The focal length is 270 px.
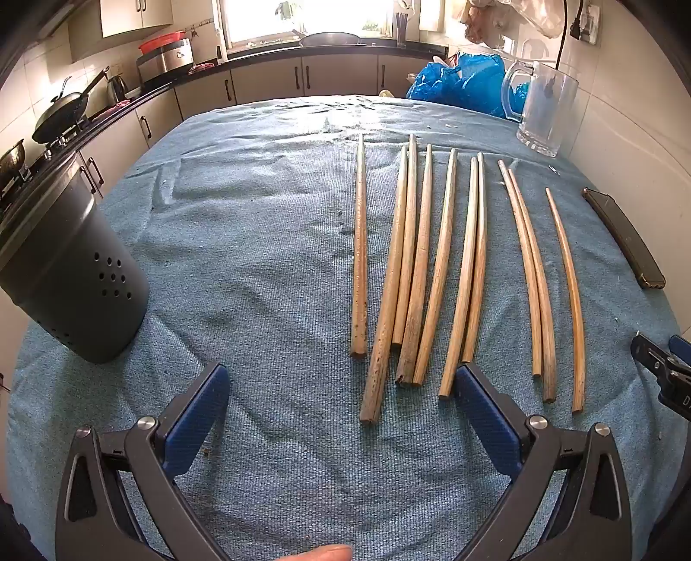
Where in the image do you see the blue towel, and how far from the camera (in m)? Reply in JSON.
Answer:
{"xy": [259, 259], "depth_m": 0.152}

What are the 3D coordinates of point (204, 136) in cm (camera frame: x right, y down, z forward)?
(-19.3, -21.3, 28.9)

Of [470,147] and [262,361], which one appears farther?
[470,147]

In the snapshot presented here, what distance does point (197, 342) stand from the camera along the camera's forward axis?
0.119 m

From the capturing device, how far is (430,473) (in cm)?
8.5

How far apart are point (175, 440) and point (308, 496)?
5.6 cm

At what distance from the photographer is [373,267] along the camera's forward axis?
5.84 inches

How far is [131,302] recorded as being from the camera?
0.377 feet

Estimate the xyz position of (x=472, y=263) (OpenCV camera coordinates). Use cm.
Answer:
(7.8, -1.5, 14.6)

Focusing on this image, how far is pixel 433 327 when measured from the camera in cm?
12.3

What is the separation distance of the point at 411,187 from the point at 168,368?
202 mm

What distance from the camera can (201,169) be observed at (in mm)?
227

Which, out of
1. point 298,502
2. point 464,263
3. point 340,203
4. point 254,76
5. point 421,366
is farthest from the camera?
point 254,76

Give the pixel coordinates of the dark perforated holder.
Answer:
(74, 276)

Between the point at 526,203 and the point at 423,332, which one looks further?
the point at 526,203

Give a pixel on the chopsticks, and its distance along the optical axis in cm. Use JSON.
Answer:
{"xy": [441, 276], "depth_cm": 14.0}

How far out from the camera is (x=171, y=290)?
0.453 ft

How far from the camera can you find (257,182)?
0.203m

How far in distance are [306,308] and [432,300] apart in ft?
0.214

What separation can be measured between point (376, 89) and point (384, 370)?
4.544 ft
